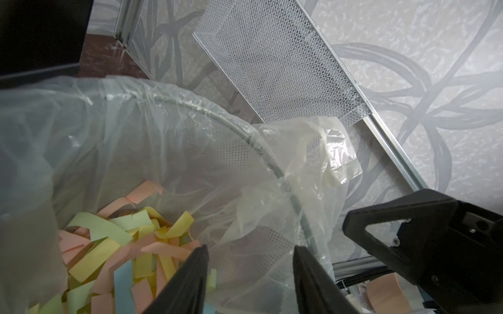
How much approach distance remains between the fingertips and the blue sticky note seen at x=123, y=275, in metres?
Roughly 0.067 m.
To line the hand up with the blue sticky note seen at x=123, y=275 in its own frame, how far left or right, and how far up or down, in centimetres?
Left 15.5 cm, down 13.0 cm.
